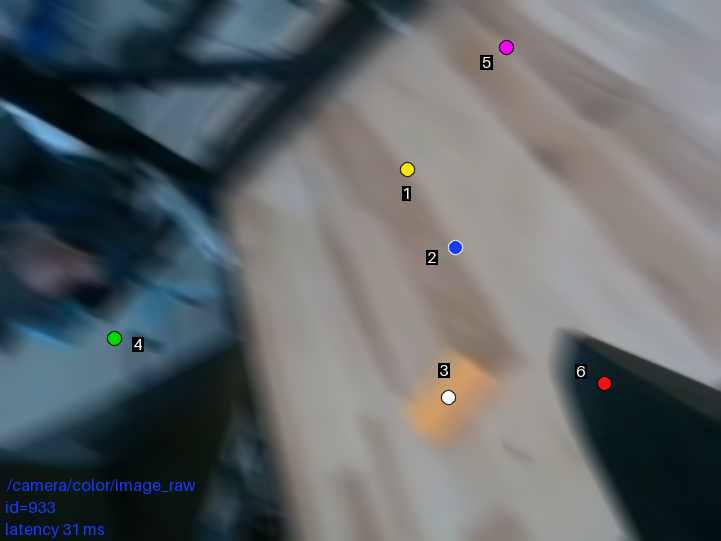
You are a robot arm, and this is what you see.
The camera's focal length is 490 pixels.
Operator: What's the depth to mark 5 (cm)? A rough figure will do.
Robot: 43cm
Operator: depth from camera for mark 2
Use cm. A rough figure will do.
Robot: 39cm
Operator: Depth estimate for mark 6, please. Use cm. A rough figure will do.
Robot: 9cm
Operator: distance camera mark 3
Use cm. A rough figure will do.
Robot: 33cm
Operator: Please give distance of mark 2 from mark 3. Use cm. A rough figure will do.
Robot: 12cm
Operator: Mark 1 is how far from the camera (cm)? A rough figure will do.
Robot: 45cm
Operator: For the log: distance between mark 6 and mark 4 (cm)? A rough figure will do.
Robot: 274cm
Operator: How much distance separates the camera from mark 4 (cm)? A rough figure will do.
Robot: 248cm
